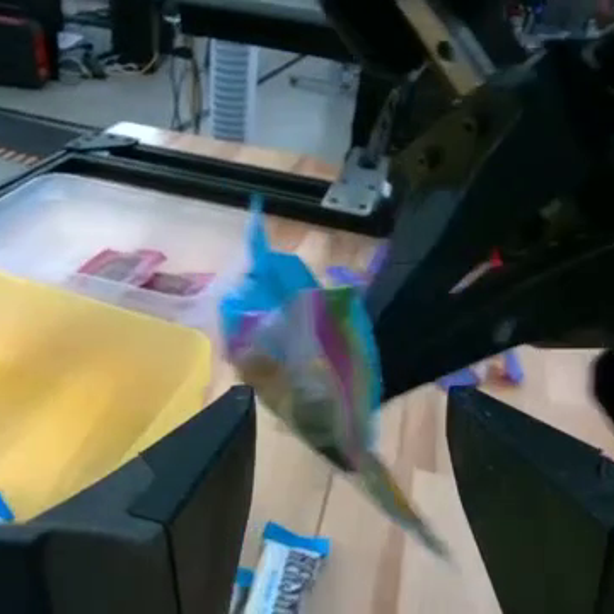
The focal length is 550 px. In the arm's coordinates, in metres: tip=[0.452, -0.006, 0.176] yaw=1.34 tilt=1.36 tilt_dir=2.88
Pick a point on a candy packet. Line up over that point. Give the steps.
Candy packet: at (307, 365)
Where the gripper would land: (354, 408)
Offset right in the image ≈ -0.011 m
Offset up in the image ≈ -0.002 m
Image right, in the arm's axes = (cos(yaw), sin(yaw)) = (cos(1.34), sin(1.34)) = (0.229, 0.973)
Image up, in the arm's axes = (-sin(yaw), cos(yaw)) = (-0.973, 0.229)
Move = offset right × image right + offset up × image up = -0.011 × (0.229, 0.973) + (-0.002) × (-0.973, 0.229) = (-0.001, -0.011) m
Target = tip + move = (0.452, -0.006) + (-0.001, -0.011) = (0.451, -0.017) m
Length of the move = √((-0.001)² + (-0.011)²) = 0.011 m
Lined up already (within 0.02 m)? 0.011 < 0.02, so yes
